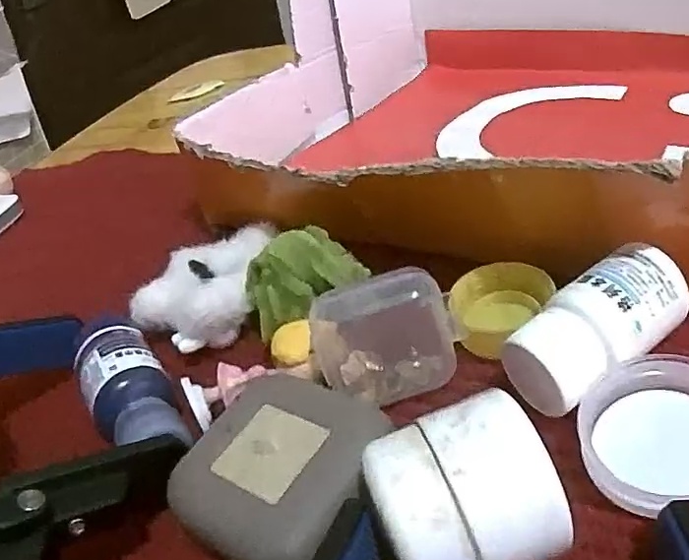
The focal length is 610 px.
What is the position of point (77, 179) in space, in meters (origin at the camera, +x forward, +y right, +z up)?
(0.409, -0.198, 0.076)

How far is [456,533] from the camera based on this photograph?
0.096 m

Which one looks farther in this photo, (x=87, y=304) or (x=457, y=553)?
(x=87, y=304)

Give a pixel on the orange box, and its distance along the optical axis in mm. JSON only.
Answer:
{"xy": [570, 217], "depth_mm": 148}

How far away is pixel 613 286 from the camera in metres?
0.133

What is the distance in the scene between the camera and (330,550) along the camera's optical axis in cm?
9.5

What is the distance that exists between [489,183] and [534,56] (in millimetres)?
221

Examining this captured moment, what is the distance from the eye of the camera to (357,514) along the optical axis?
10.6cm

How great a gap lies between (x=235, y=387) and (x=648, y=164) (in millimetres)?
115

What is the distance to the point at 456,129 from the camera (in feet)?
0.942

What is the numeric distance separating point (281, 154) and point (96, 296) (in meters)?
0.109

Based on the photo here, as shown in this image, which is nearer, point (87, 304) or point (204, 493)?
point (204, 493)

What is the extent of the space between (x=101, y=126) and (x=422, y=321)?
19.59 inches

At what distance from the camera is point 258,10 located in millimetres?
1610

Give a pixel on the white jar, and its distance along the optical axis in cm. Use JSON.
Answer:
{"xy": [466, 493], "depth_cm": 9.7}

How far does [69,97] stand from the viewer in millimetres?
1224

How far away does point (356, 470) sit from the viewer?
4.73 inches

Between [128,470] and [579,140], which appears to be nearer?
[128,470]

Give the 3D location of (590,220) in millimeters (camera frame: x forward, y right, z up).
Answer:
(146, 62, 16)
